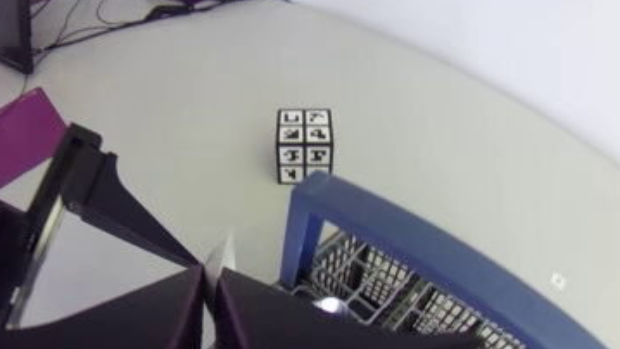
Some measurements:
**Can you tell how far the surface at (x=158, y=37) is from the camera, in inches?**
28.3 in.

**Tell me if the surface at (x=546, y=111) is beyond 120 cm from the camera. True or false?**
False.

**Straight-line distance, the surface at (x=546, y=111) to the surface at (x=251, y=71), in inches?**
19.2 in.

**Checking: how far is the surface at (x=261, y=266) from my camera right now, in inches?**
14.3 in.

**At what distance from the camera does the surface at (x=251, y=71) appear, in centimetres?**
60.9 cm.

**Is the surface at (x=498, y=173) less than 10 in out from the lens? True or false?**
False.

